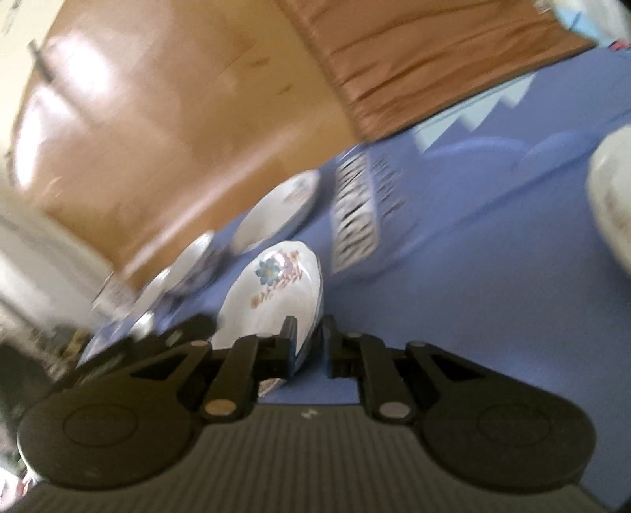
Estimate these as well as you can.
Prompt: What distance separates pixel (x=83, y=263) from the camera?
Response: I'd say 0.682m.

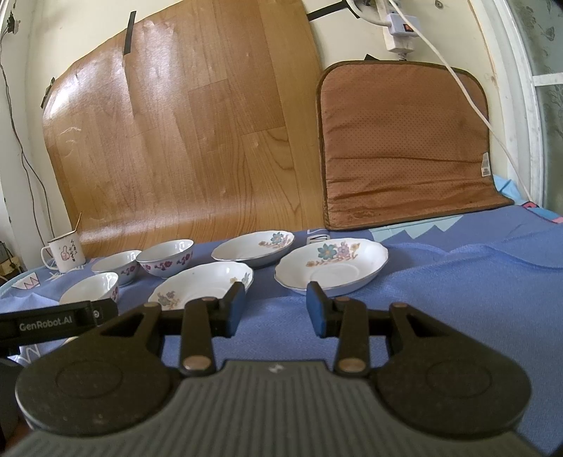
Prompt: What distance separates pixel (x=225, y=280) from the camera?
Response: I'd say 0.291m.

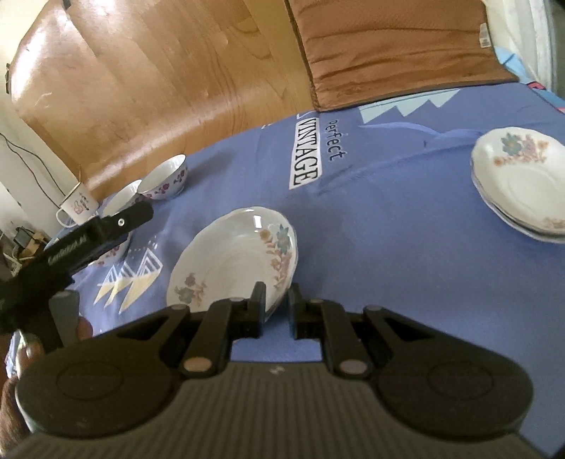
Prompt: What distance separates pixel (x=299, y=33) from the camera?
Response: I'd say 0.344m.

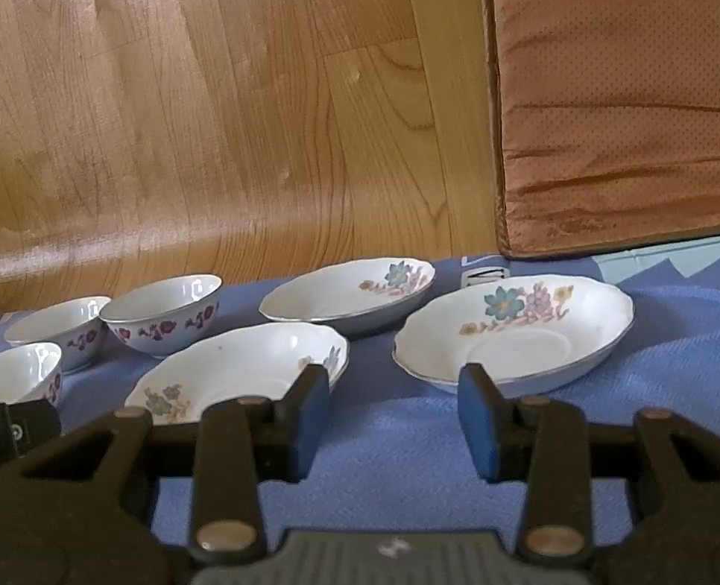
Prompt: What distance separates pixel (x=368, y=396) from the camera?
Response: I'd say 0.261m.

